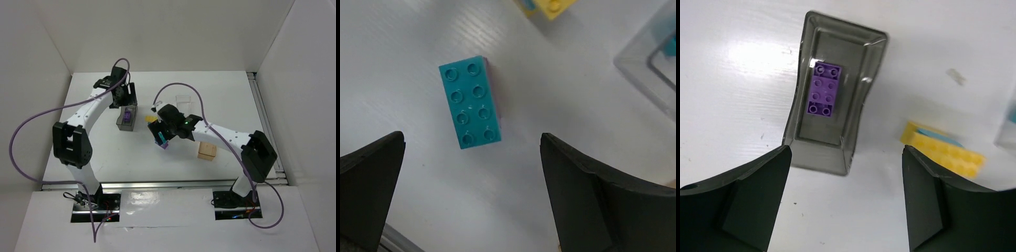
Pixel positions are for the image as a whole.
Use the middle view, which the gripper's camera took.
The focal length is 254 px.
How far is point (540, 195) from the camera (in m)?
0.270
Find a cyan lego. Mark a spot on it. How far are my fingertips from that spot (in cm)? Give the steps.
Where the fingertips would meet: pixel (471, 137), depth ≈ 14.9 cm
Cyan lego: pixel (470, 102), depth ≈ 18.0 cm
Forward = object depth - fingertip depth = 18.0 - 14.9 = 3.1 cm
Right of the fingertips ≈ -0.2 cm
Down from the fingertips ≈ -2.1 cm
Distance = sqrt(forward^2 + right^2 + down^2) = sqrt(3.1^2 + (-0.2)^2 + (-2.1)^2) = 3.7 cm
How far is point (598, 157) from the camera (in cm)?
25.9
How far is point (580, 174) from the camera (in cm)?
8.8
